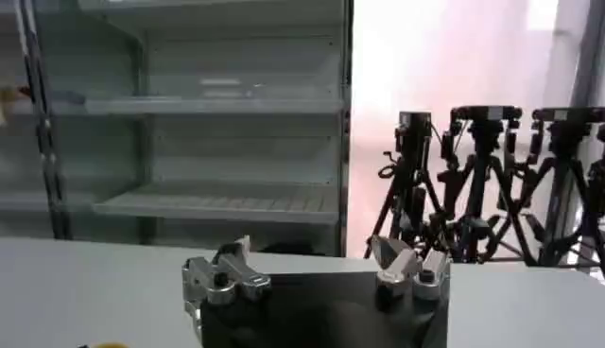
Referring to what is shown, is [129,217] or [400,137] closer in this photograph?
[400,137]

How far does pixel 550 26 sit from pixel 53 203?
82.80 inches

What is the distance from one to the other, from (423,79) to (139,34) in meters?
1.279

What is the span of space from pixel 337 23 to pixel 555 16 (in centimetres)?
98.6

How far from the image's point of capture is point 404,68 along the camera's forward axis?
141.7 centimetres

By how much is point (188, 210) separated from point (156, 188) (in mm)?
350

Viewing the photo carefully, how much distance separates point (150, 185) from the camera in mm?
1389

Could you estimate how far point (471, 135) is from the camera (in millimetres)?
1184

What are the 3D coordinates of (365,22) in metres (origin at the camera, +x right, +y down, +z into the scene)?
(0.262, -0.700, 1.383)

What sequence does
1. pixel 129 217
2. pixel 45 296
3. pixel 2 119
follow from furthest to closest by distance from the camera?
1. pixel 129 217
2. pixel 2 119
3. pixel 45 296

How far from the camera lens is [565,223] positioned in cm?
112.8

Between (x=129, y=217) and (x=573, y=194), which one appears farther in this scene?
(x=129, y=217)

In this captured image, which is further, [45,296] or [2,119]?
[2,119]

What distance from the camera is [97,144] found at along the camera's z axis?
1181mm

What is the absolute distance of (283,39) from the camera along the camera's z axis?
1.329 m

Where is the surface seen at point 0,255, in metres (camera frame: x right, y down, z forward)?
(-0.591, 0.146, 0.601)

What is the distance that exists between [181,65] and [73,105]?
48.1 centimetres

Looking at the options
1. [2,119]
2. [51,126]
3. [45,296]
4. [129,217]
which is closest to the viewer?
[45,296]

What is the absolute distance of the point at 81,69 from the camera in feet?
3.583

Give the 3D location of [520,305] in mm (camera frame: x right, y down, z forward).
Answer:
(307, 180, 444)

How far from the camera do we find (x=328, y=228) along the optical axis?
1396 mm

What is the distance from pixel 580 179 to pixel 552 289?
84.1 cm

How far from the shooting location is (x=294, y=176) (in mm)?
1399
